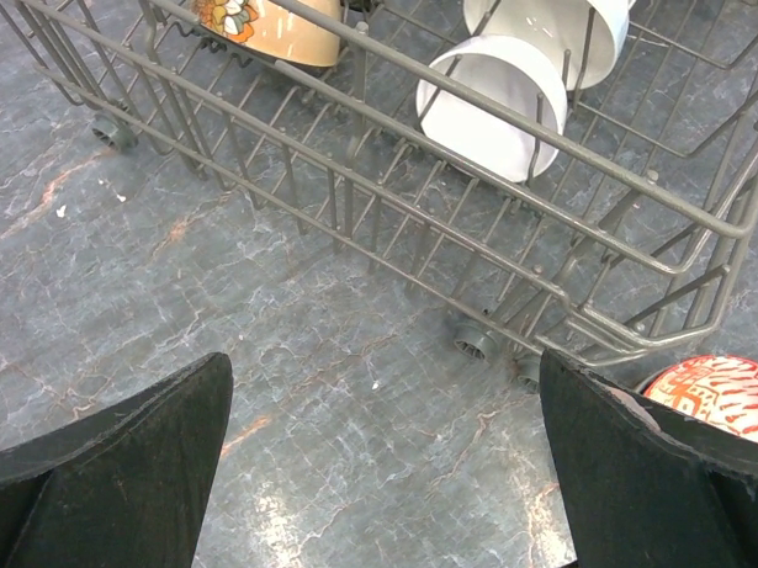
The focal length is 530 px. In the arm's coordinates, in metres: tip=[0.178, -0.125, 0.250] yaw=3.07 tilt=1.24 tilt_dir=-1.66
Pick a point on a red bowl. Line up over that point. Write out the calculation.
Red bowl: at (721, 388)
Spot straight below the gripper: (374, 444)
Gap right in the image: about 0.219 m
Gap up in the image: about 0.027 m
Image right, in the arm's axes = (cos(yaw), sin(yaw)) = (cos(3.07), sin(3.07)) = (-0.997, 0.072)
Image up, in the arm's axes = (-sin(yaw), cos(yaw)) = (-0.072, -0.997)
Move = gap right * image right + gap up * image up = 0.219 * (-0.997, 0.072) + 0.027 * (-0.072, -0.997) = (-0.220, -0.011) m
Target = tip + move = (0.178, -0.125) + (-0.220, -0.011) = (-0.042, -0.136) m
Length of the move = sqrt((-0.220)^2 + (-0.011)^2) = 0.220 m
Already lined up (within 0.02 m)? 0.220 >= 0.02, so no
